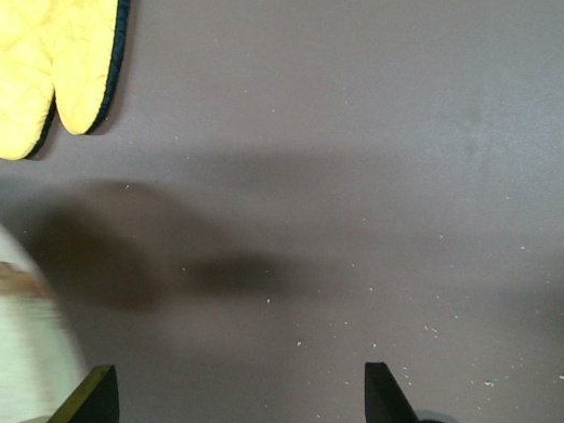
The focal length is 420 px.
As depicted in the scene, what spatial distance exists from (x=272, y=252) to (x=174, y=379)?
0.491 ft

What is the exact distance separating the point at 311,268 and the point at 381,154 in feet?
0.333

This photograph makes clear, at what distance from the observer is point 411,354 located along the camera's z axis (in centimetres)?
31.8

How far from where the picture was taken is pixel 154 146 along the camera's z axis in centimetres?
34.5

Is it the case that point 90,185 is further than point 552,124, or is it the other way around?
point 90,185

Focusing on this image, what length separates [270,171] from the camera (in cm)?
32.5

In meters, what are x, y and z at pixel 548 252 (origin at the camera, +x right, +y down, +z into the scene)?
(0.182, 0.028, 0.289)

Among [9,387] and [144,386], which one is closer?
[9,387]

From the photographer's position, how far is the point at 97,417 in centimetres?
12.8

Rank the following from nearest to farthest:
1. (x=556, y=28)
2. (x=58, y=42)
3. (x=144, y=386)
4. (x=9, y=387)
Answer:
(x=9, y=387)
(x=556, y=28)
(x=58, y=42)
(x=144, y=386)

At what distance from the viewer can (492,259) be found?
0.298 metres

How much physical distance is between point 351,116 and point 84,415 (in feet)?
0.827

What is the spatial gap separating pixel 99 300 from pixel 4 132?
6.58 inches

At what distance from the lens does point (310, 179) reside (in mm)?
319

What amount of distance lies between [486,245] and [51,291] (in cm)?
37.6

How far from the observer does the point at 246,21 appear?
0.316 metres

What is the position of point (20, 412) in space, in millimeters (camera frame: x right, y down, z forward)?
(-146, 112, 224)

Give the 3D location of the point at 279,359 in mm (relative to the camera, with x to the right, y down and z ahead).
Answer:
(-2, 122, 342)

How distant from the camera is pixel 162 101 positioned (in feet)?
1.110

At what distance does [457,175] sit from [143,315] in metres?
0.280

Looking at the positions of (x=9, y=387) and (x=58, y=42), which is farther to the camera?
(x=58, y=42)

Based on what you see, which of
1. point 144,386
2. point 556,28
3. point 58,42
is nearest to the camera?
point 556,28

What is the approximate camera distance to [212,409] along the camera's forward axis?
362 millimetres
